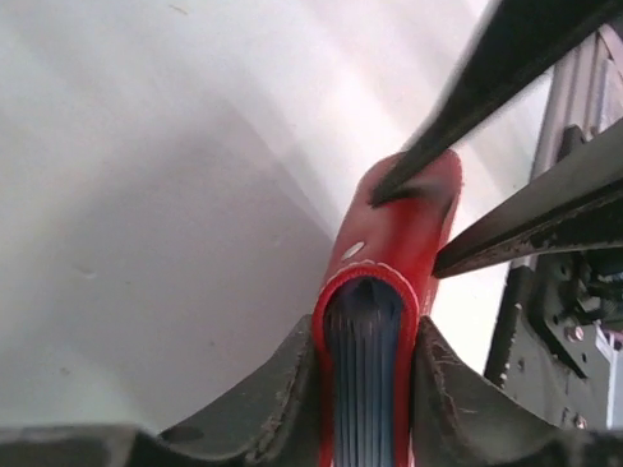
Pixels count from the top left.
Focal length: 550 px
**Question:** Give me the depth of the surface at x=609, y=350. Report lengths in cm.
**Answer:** Roughly 37.4 cm.

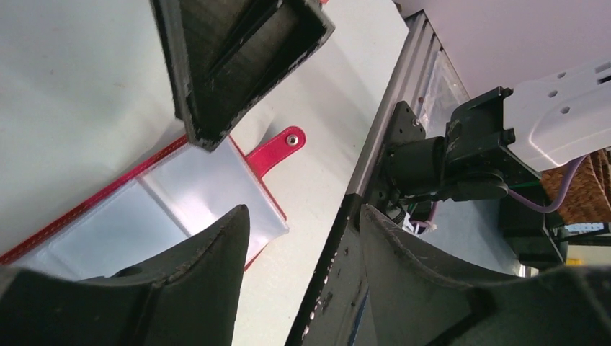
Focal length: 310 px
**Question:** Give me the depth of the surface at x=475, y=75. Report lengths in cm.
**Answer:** Roughly 57.9 cm.

